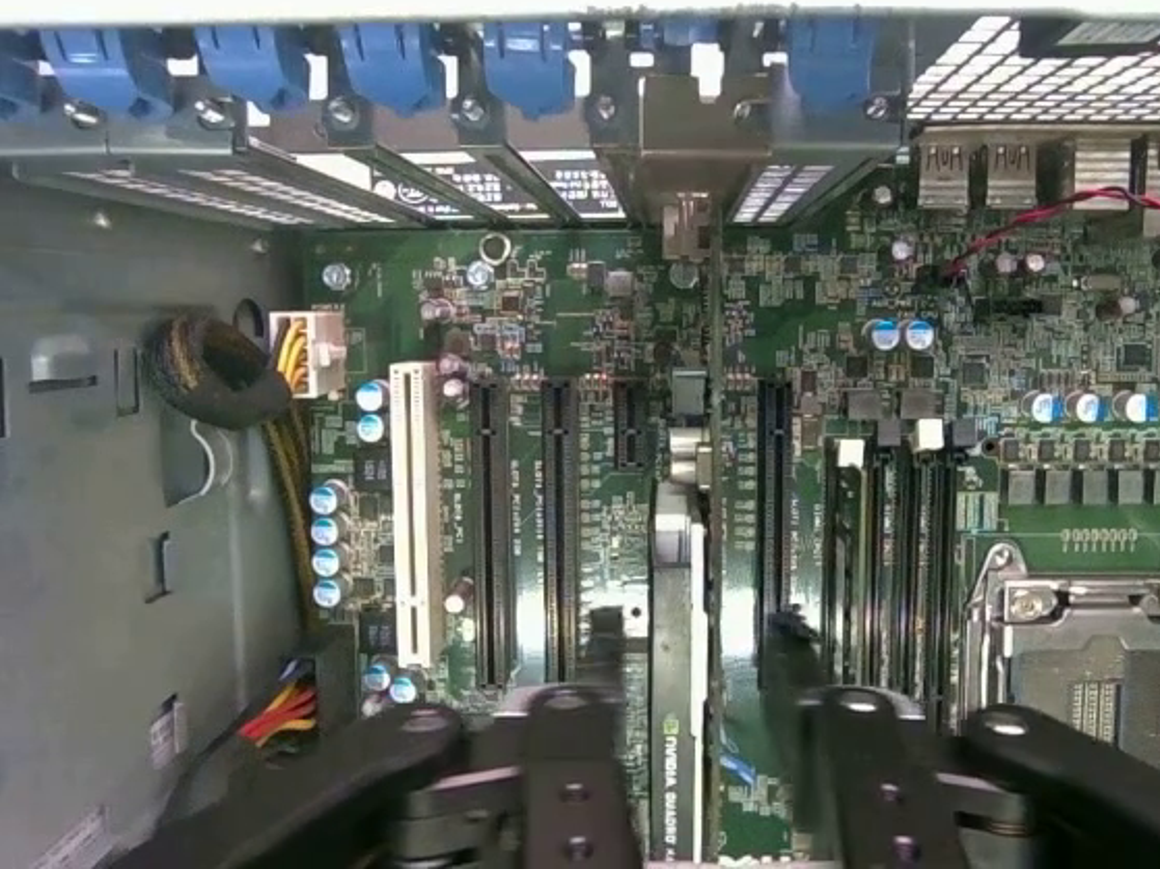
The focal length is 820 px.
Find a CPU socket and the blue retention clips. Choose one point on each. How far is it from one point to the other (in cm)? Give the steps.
CPU socket: at (1086, 652), depth ≈ 23.5 cm
Blue retention clips: at (391, 65), depth ≈ 11.1 cm
Offset across the image ≈ 20.2 cm
Depth offset = 23.5 - 11.1 = 12.4 cm
Straight-line distance = √(offset across the image² + depth offset²) = √(20.2² + 12.4²) = 23.7 cm
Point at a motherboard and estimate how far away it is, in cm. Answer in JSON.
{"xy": [992, 372], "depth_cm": 23.3}
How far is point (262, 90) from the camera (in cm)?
11.5
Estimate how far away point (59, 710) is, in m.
0.153
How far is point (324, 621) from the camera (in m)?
0.239
